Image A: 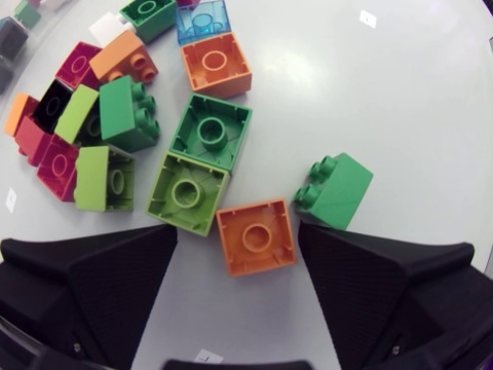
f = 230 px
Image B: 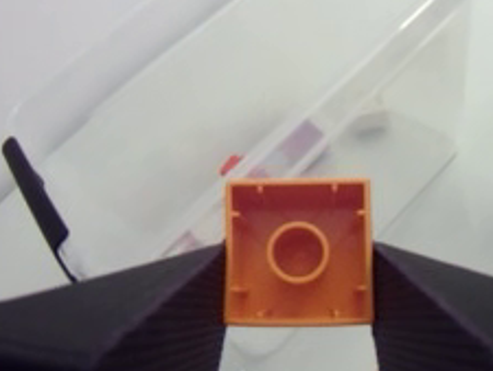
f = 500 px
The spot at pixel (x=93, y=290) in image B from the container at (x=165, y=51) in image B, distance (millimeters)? 294
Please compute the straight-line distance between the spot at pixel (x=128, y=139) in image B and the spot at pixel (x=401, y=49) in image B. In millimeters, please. 208
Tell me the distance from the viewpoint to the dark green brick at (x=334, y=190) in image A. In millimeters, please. 96
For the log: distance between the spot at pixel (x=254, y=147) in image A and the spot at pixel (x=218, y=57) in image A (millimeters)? 54
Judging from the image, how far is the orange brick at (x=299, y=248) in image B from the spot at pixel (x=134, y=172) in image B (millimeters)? 274
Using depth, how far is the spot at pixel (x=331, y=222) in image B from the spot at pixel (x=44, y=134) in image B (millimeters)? 255
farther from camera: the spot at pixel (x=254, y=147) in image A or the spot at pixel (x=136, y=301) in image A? spot at pixel (x=254, y=147) in image A
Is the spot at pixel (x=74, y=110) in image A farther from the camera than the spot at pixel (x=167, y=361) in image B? Yes
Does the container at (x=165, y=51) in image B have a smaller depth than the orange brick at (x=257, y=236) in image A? No
